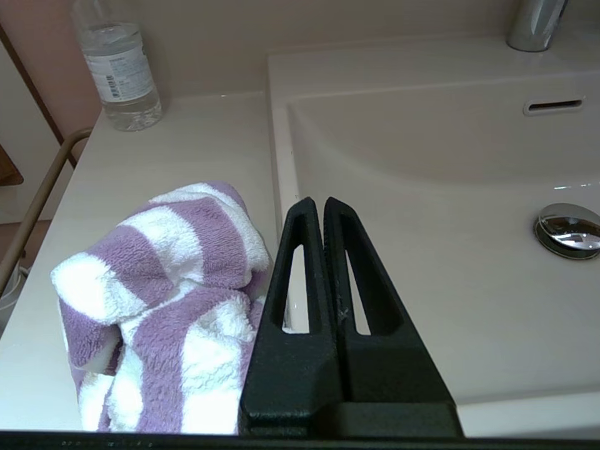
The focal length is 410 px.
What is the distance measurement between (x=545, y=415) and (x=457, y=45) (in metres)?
0.438

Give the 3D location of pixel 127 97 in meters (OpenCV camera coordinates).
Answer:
(-0.215, -0.159, 0.499)

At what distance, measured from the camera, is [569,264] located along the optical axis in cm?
39.9

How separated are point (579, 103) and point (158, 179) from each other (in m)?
0.476

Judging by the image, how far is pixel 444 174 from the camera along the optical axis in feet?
1.582

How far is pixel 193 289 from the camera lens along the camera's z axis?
8.86 inches

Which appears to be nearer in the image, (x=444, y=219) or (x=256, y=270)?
(x=256, y=270)

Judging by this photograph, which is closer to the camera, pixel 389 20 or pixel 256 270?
pixel 256 270

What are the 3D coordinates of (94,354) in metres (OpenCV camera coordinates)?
(-0.094, 0.060, 0.181)

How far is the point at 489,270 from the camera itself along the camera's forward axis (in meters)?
0.396

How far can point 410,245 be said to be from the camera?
0.418 metres

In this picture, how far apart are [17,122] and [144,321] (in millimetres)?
580

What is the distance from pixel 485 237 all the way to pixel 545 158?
5.61 inches

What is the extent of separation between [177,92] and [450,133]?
369mm

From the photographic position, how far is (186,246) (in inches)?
8.76

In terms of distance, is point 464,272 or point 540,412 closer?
point 540,412

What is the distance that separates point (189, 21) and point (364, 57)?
22.2 cm

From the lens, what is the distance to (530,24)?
0.468 m

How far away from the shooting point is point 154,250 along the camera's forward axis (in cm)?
21.1

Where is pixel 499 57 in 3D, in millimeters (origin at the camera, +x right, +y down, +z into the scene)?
(229, -193, 476)

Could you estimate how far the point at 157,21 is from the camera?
1.647 feet
